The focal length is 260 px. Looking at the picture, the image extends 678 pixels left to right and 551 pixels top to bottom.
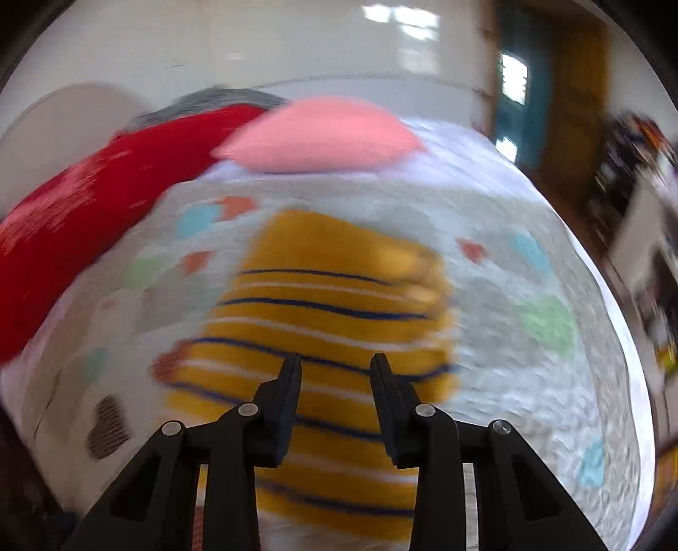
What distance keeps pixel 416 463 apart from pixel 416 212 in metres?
0.356

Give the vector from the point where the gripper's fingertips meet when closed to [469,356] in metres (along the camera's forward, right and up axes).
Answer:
(0.065, 0.116, -0.017)

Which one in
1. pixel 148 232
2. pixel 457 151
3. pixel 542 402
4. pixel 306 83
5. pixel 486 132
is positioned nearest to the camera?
pixel 542 402

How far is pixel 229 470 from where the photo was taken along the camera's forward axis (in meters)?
0.052

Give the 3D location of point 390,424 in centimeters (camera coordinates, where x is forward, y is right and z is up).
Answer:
(7.4, 1.9, -4.1)

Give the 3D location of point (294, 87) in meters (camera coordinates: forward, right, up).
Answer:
(1.409, -0.262, 1.458)

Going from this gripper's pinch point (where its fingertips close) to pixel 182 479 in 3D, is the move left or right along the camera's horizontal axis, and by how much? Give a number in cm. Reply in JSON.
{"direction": "left", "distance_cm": 4.2}

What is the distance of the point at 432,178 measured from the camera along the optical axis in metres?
0.448

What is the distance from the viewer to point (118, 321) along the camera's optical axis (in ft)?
0.826

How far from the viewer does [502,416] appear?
0.152 m

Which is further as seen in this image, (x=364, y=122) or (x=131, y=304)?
(x=364, y=122)

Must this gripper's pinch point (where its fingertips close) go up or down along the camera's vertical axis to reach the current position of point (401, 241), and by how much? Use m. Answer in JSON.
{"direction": "up", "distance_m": 0.096}

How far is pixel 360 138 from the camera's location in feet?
1.416

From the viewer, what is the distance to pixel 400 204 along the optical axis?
375 millimetres

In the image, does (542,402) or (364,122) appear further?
(364,122)

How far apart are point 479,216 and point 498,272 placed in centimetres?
13.4

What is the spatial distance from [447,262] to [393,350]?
0.481 feet

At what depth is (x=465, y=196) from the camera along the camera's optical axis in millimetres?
394

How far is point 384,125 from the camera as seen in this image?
0.425 meters

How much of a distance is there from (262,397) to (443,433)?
0.202ft

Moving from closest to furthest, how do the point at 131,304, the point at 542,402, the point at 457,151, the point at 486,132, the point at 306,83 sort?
the point at 542,402 < the point at 131,304 < the point at 457,151 < the point at 306,83 < the point at 486,132

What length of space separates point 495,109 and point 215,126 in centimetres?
253.8

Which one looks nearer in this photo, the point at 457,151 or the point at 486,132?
the point at 457,151

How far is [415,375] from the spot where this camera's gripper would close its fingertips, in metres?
0.084

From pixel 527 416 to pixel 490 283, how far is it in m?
0.153

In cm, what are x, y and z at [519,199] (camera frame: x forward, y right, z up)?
(38.2, 36.2, 18.1)

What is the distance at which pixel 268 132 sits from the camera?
43.9 cm
